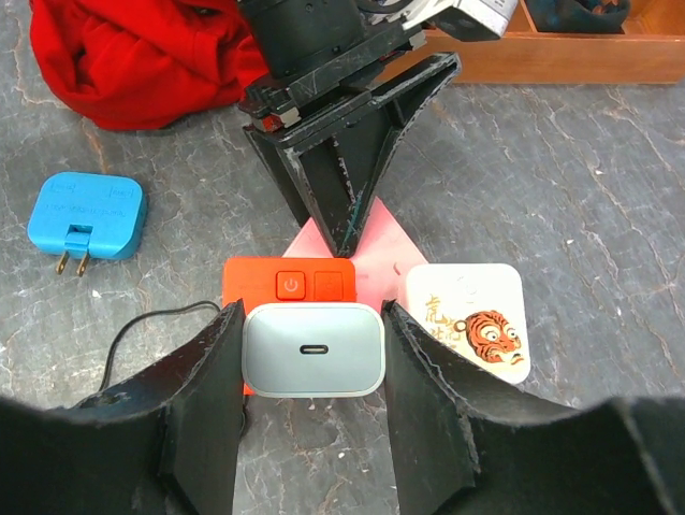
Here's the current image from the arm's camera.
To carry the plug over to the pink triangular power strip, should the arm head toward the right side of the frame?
yes
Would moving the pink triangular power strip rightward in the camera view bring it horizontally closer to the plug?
no
